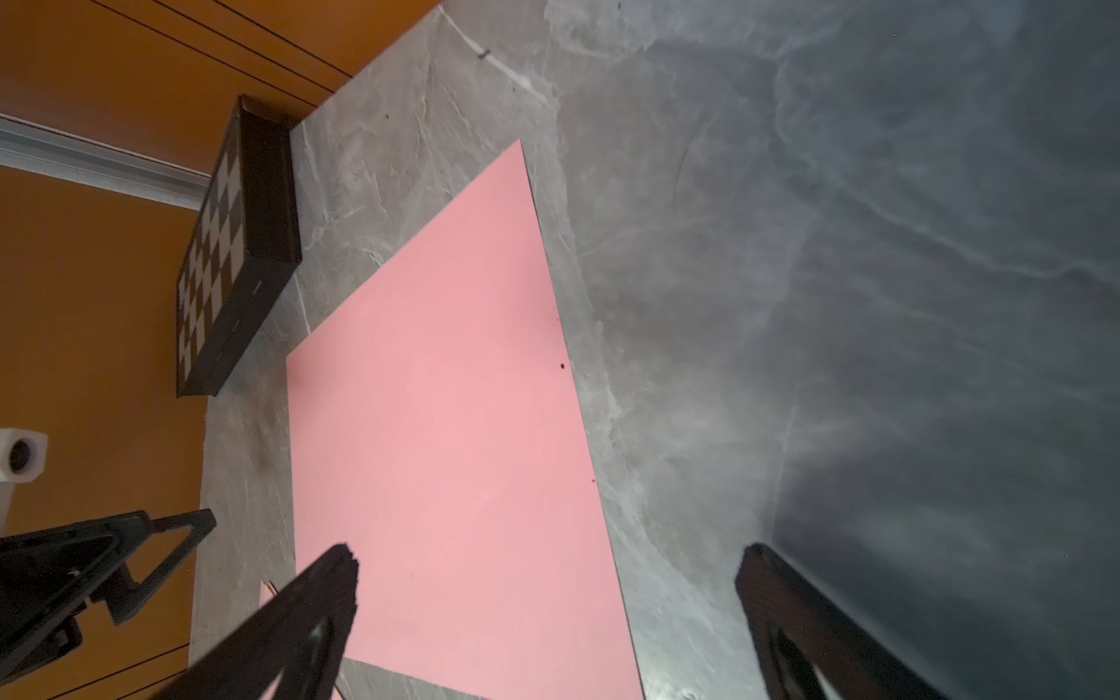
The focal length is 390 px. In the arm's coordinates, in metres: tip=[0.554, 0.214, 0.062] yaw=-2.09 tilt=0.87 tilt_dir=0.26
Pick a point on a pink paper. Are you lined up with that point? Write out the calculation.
Pink paper: pixel (445, 475)
Spot straight below the gripper: (636, 520)
Gap right in the picture ≈ -0.105 m
Gap up in the picture ≈ 0.000 m
Picture right, in the arm's axes = (cos(yaw), sin(yaw)) = (cos(-2.09), sin(-2.09)) = (-0.496, -0.868)
Picture up, in the arm's axes = (-sin(yaw), cos(yaw)) = (0.868, -0.496)
Move = gap right · picture right + gap up · picture up = -0.105 · (-0.496, -0.868) + 0.000 · (0.868, -0.496) = (0.052, 0.091) m
Target = tip + move = (0.554, 0.214) + (0.052, 0.091) = (0.606, 0.305) m
Distance to move = √(0.052² + 0.091²) = 0.105 m
Lined up (within 0.02 m)? 0.105 ≥ 0.02, so no
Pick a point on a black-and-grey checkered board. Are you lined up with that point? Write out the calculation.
Black-and-grey checkered board: pixel (216, 254)
Spot straight below the gripper: (636, 520)
Gap right in the picture ≈ -0.420 m
Gap up in the picture ≈ 0.160 m
Picture right, in the arm's axes = (cos(yaw), sin(yaw)) = (cos(-2.09), sin(-2.09)) = (-0.496, -0.868)
Picture up, in the arm's axes = (-sin(yaw), cos(yaw)) = (0.868, -0.496)
Move = gap right · picture right + gap up · picture up = -0.420 · (-0.496, -0.868) + 0.160 · (0.868, -0.496) = (0.347, 0.285) m
Target = tip + move = (0.554, 0.214) + (0.347, 0.285) = (0.901, 0.499) m
Distance to move = √(0.347² + 0.285²) = 0.449 m
Lined up (within 0.02 m)? 0.449 ≥ 0.02, so no
